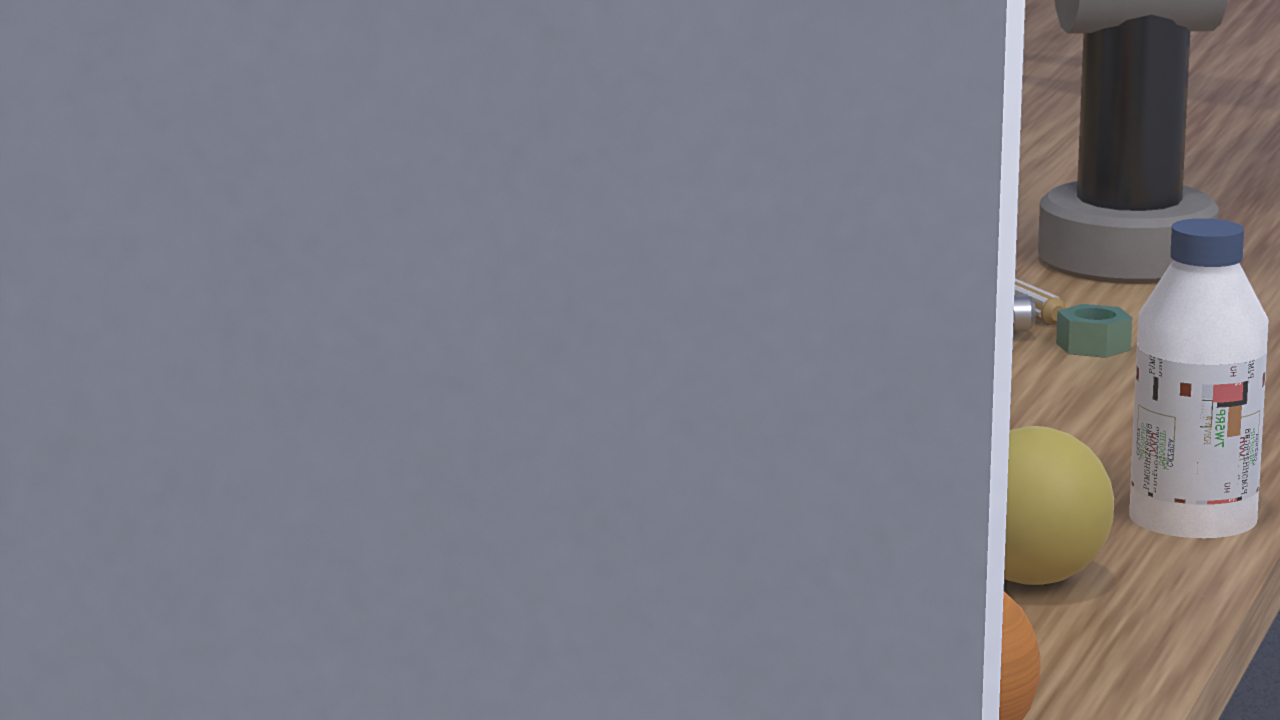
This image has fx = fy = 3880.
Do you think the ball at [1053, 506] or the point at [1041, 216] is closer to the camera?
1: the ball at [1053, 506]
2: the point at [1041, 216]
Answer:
1
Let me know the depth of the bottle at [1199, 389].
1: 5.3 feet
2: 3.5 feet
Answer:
1
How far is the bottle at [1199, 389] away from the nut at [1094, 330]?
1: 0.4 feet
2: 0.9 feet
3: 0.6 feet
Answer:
2
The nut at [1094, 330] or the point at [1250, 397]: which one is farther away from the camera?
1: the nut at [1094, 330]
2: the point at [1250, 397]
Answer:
1
